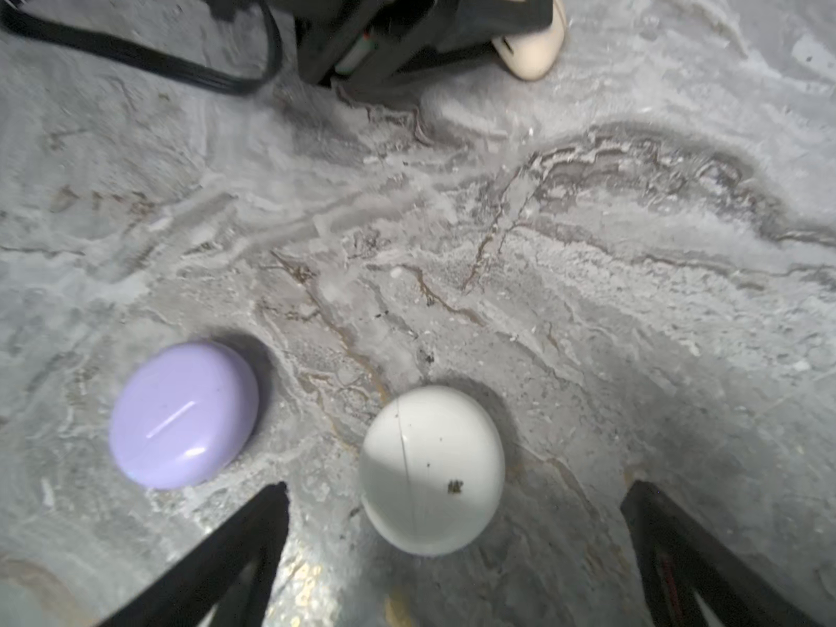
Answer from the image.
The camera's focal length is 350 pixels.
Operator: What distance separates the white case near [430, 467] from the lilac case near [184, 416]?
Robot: I get 0.088 metres.
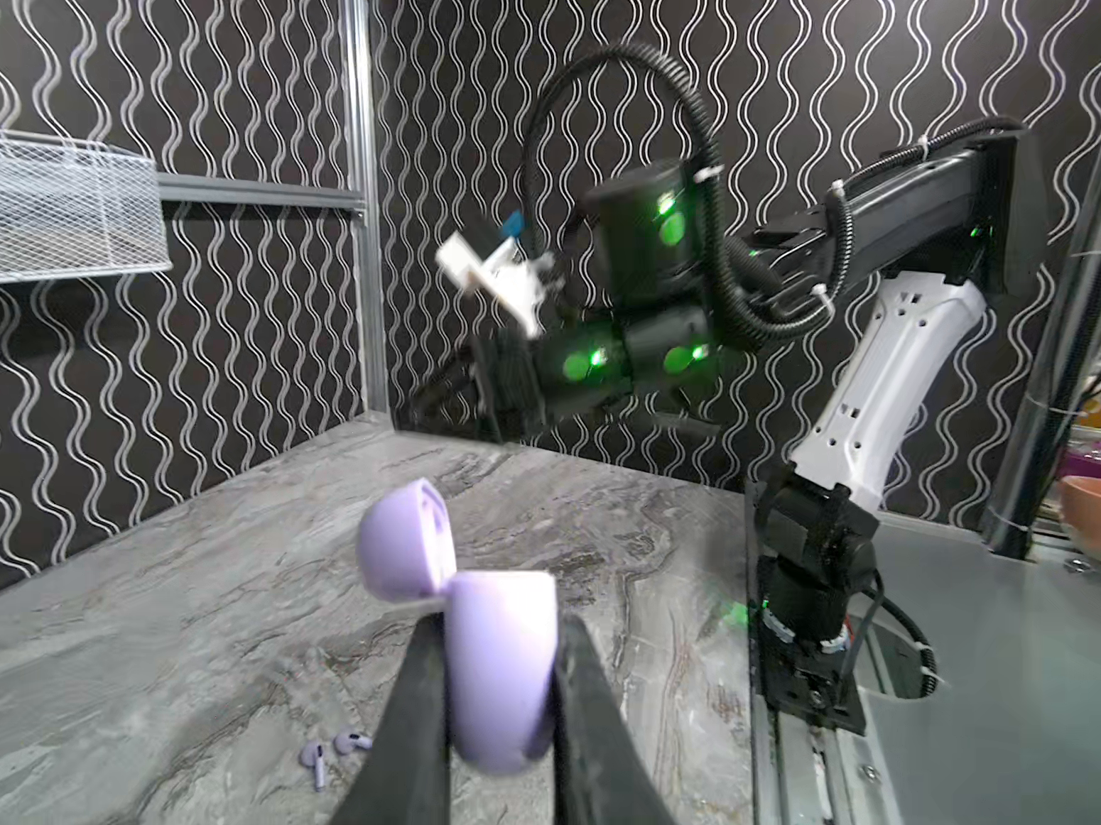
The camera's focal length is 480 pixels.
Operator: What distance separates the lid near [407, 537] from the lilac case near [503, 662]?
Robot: I get 0.026 metres.
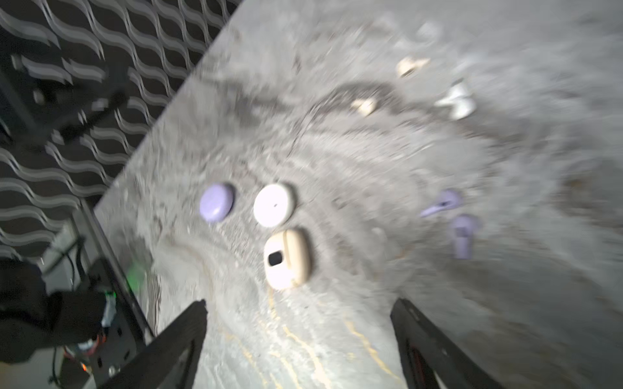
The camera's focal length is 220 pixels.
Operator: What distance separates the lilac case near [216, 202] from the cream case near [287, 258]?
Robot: I get 0.130 metres.
